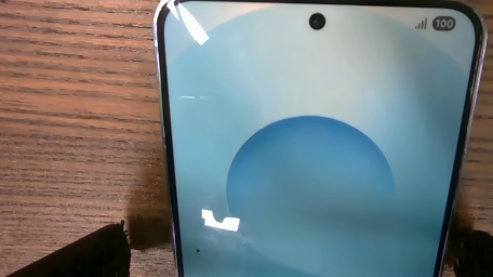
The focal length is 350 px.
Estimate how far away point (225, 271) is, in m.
0.10
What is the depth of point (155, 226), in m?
0.10
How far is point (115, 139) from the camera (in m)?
0.09
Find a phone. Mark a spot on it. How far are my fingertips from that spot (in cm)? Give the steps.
Where the fingertips would meet: at (295, 246), depth ≈ 9.5 cm
Phone: at (318, 83), depth ≈ 8.0 cm
Ahead = object depth - fingertip depth = 8.0 - 9.5 = -1.5 cm
Right of the fingertips ≈ 0.5 cm
Down from the fingertips ≈ -4.2 cm
Total distance = √(ahead² + right² + down²) = √((-1.5)² + 0.5² + (-4.2)²) = 4.5 cm
